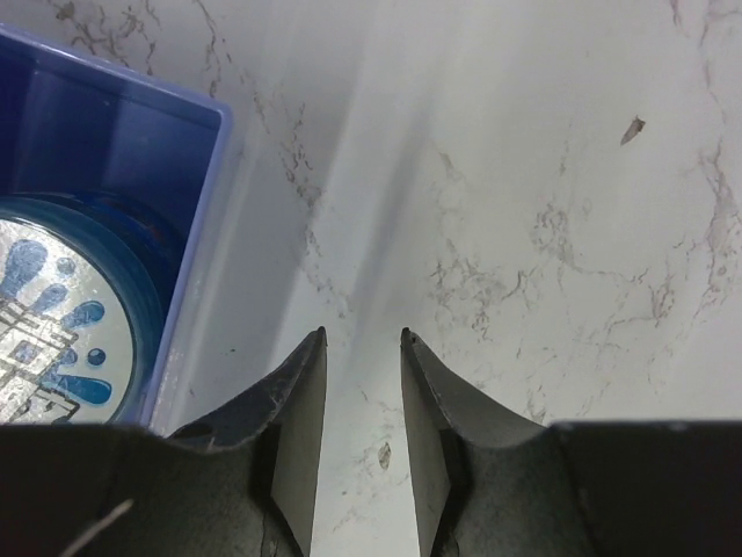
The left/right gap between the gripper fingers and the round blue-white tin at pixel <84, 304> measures 0.06m left.
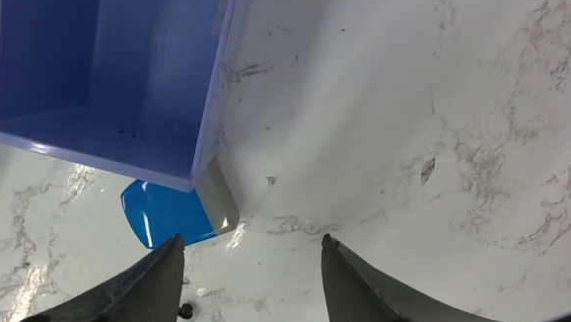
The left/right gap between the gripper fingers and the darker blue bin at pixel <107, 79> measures 0.07m left.
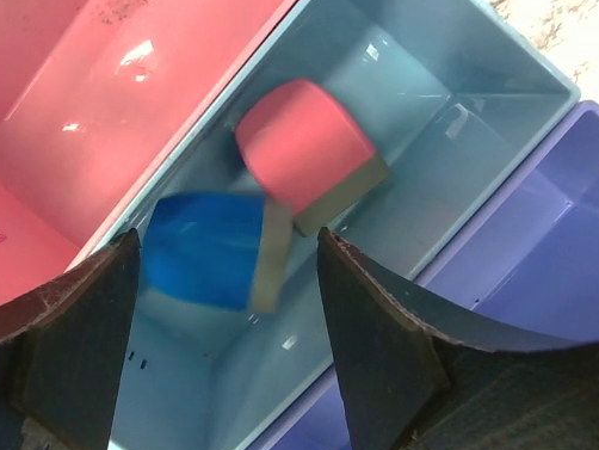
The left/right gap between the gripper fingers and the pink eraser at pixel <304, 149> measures 0.03m right.
